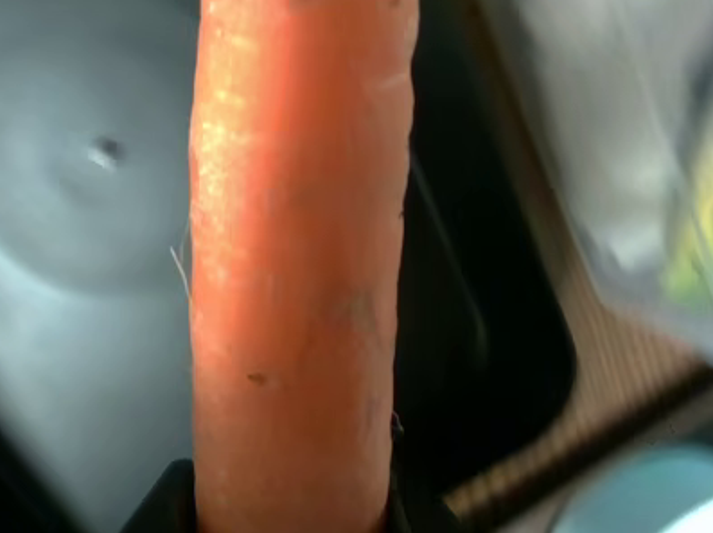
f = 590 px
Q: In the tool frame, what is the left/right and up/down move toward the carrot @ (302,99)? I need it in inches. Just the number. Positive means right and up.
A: +0.1, +2.4
